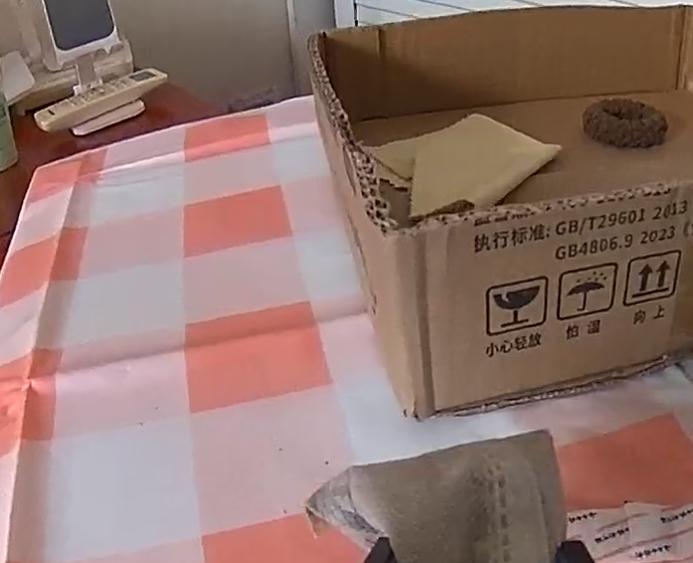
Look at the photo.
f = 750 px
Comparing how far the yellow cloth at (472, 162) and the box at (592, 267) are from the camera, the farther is the yellow cloth.
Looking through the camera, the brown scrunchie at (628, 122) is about 15 in away.
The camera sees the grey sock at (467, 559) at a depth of 5 in.
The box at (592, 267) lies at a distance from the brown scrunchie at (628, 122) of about 7 in.
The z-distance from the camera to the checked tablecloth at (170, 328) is 12 in.
